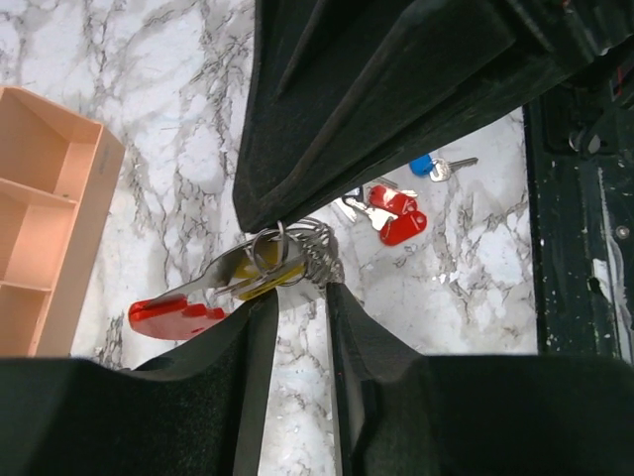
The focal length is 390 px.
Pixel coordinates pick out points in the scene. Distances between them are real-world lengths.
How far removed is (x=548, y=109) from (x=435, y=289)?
0.227 metres

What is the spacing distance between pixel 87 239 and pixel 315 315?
222 millimetres

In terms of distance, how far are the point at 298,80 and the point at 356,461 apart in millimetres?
78

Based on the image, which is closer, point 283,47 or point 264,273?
point 283,47

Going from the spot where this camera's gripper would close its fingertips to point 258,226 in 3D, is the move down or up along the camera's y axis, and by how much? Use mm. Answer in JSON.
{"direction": "up", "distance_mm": 23}

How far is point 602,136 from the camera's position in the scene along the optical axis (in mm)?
387

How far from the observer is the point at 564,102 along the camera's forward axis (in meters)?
0.399

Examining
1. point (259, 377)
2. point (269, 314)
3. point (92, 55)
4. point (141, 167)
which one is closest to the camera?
point (259, 377)

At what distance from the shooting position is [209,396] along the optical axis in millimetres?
60

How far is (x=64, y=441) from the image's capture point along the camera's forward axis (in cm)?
3.2

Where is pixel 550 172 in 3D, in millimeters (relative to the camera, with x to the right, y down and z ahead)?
(230, -71, 385)

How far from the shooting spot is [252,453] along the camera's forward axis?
0.317 ft

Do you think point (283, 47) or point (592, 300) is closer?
point (283, 47)

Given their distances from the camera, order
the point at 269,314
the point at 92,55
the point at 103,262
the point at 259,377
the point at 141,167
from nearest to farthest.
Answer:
1. the point at 259,377
2. the point at 269,314
3. the point at 103,262
4. the point at 141,167
5. the point at 92,55

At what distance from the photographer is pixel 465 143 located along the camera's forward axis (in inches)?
15.59

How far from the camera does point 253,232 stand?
10.8 cm

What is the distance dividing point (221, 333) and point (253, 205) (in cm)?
3.3

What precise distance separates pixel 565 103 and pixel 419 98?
1.387ft

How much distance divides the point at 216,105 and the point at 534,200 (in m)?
0.341

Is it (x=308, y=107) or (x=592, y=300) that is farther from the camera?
(x=592, y=300)

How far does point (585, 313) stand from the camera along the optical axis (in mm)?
344

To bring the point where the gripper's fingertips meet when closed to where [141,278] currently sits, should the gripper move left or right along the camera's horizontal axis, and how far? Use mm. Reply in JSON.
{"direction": "left", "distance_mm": 162}

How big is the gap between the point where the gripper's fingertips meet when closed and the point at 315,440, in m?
0.224

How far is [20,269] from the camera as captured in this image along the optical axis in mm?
344

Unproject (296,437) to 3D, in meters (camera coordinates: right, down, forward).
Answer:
(-0.020, 0.161, 0.321)

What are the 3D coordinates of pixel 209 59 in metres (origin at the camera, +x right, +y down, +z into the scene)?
(-0.126, -0.208, 0.437)

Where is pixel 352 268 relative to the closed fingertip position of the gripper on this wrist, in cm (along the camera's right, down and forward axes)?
(3.6, 0.5, 21.2)
